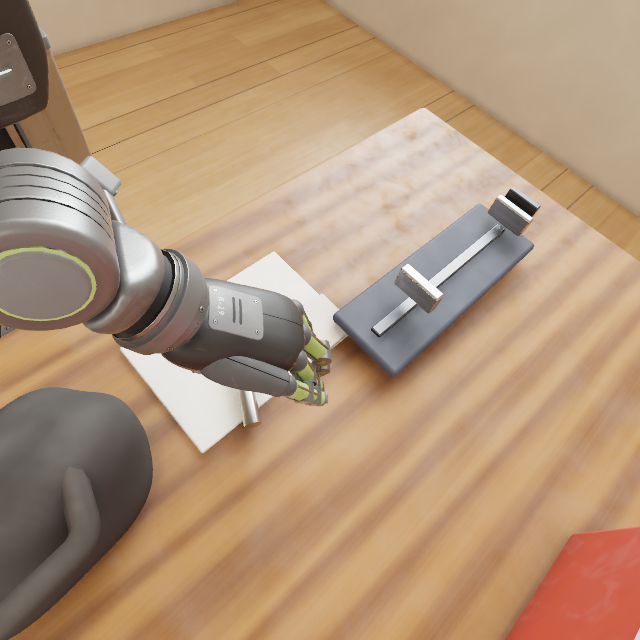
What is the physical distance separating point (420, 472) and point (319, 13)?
255.0 cm

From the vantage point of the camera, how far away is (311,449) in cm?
44.9

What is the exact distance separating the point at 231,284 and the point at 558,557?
0.41 metres

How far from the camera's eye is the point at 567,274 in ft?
2.02

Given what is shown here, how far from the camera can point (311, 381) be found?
34.9 cm

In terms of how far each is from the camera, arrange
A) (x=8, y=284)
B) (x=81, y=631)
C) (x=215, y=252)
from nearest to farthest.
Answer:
(x=8, y=284) → (x=81, y=631) → (x=215, y=252)

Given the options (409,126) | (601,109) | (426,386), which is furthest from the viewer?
(601,109)

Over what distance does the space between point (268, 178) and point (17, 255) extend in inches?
61.12

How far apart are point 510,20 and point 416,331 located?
1866mm

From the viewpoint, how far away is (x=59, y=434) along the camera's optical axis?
0.33 meters

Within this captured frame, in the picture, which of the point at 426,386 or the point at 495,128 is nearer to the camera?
the point at 426,386

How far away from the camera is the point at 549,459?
0.48 metres

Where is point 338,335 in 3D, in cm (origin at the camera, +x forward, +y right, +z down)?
(50.5, 2.1, 1.8)

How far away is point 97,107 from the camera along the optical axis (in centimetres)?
171.2

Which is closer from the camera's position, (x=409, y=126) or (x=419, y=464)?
(x=419, y=464)

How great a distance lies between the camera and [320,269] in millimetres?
565

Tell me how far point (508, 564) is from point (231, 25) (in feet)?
8.08

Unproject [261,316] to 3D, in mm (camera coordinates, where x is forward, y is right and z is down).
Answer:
(300, -40, -2)

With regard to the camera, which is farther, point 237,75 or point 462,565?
point 237,75

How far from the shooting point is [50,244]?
0.587ft

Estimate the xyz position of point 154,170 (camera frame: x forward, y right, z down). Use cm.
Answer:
(158.6, -60.3, -54.5)

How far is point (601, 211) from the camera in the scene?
5.886ft

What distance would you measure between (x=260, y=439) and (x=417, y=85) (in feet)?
6.93
